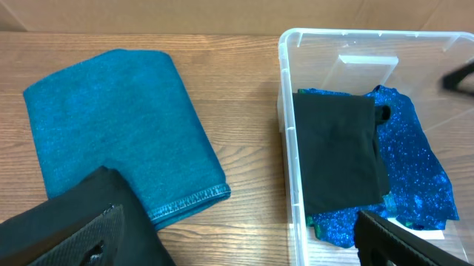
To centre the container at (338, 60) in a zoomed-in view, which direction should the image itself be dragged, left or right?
left
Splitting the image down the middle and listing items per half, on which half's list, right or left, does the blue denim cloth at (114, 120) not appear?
right
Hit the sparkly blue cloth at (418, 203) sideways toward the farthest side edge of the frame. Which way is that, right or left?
left
